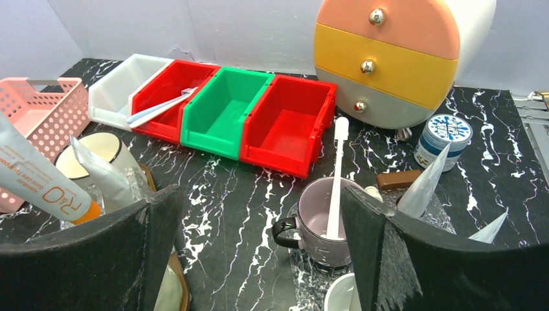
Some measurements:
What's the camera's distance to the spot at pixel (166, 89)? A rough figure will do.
24 in
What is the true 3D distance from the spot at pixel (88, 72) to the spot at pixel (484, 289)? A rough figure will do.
37 in
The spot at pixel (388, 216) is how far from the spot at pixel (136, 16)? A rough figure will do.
32 in
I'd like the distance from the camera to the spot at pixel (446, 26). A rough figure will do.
13 in
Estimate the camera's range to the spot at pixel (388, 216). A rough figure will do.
4 in
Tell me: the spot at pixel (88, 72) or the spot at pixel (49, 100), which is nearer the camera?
the spot at pixel (49, 100)
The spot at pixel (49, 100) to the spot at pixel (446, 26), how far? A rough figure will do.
31 in
